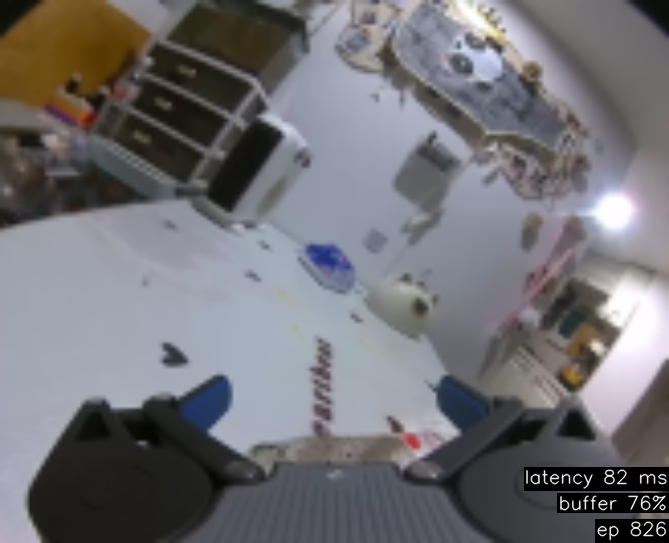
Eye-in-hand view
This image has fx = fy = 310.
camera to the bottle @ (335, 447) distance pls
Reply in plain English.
Estimated at 15.2 cm.
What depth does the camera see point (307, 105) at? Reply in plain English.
It's roughly 73.8 cm from the lens.
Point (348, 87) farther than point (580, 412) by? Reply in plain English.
It's 65.3 cm farther away.
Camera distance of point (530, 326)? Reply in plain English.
Its depth is about 90.0 cm.
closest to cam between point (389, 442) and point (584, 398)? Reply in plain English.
Point (389, 442).
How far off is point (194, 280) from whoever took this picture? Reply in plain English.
It's 33.5 cm away.
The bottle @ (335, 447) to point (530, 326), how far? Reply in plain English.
Estimated: 99.8 cm.
